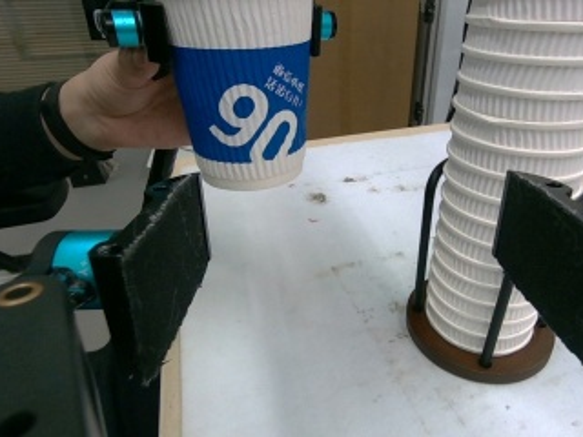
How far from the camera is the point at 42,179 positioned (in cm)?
35.8

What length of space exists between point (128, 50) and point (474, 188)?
0.679 feet

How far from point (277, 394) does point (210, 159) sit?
6.44 inches

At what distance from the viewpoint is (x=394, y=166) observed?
1.892 ft

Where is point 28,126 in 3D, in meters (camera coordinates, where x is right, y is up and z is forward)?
(-0.204, 0.072, 0.322)

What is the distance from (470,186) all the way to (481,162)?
1.6 cm

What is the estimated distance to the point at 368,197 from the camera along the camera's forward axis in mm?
495

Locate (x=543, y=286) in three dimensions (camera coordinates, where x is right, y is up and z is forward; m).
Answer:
(0.060, -0.016, 0.090)

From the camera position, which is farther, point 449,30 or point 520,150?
point 449,30

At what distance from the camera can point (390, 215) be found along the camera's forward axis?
45.4 cm

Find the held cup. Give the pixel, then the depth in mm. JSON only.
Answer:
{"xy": [248, 101], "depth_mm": 178}

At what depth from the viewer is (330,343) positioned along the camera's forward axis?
29.9 centimetres

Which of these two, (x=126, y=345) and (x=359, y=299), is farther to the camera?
(x=359, y=299)

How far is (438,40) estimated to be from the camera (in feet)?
6.682

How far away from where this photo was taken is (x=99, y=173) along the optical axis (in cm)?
207.2

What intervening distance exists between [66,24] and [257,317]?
2.467 m

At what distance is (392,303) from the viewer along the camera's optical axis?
0.330 metres

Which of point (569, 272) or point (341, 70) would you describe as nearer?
point (569, 272)
